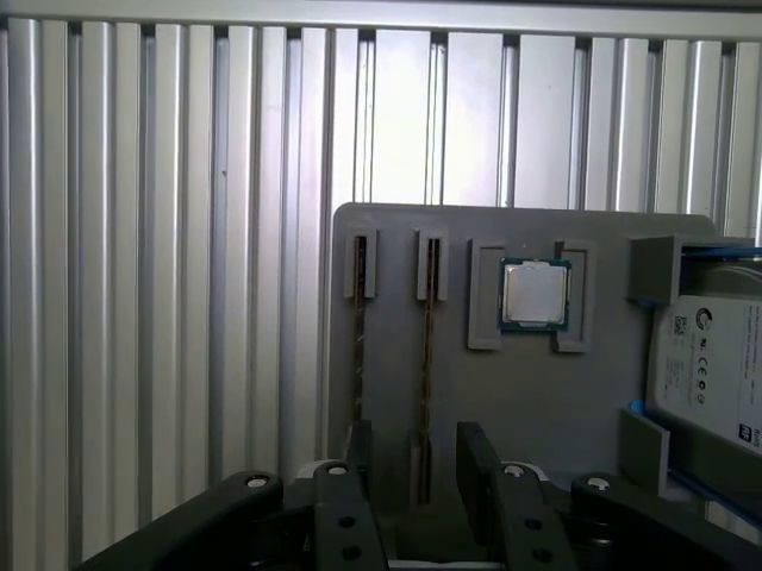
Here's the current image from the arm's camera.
Depth reading at the square processor chip? Round it. Reply in plain English.
Answer: I'd estimate 9 inches.
